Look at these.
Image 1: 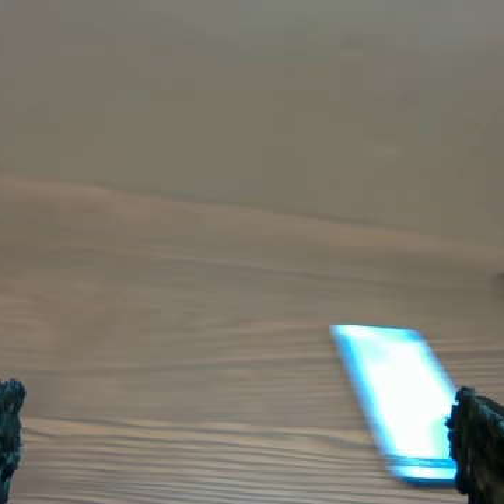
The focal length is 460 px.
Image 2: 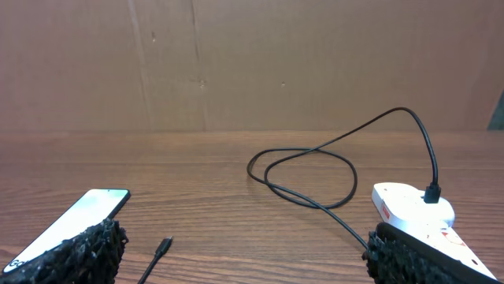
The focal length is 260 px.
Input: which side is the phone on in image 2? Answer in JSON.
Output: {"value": "left"}
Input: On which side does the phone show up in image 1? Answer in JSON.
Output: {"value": "right"}
